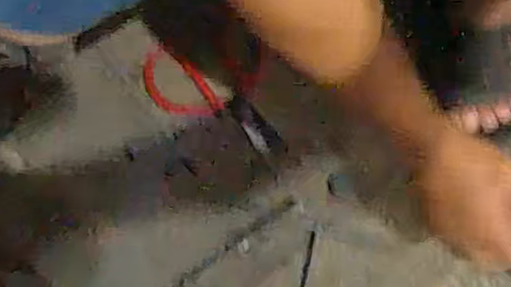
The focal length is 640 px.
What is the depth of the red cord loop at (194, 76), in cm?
67.5
